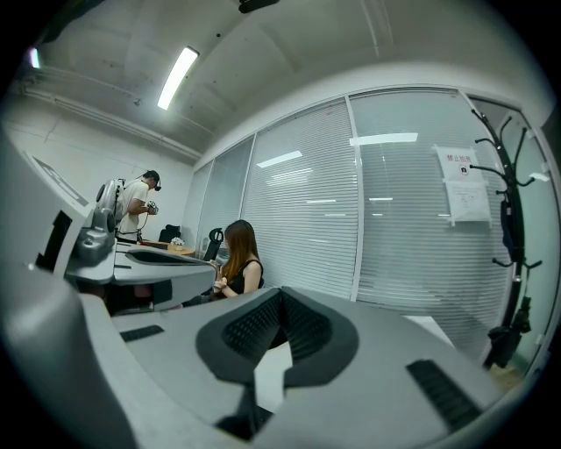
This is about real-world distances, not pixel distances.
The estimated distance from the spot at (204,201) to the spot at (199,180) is 0.73 m.
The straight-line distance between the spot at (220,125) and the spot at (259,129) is 1.66 m.
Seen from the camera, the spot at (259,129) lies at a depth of 1.41 m.
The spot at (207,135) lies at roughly 2.63 m from the camera.
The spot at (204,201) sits 1.93 m from the camera.
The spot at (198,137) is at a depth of 2.64 m.
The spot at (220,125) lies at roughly 2.33 m from the camera.
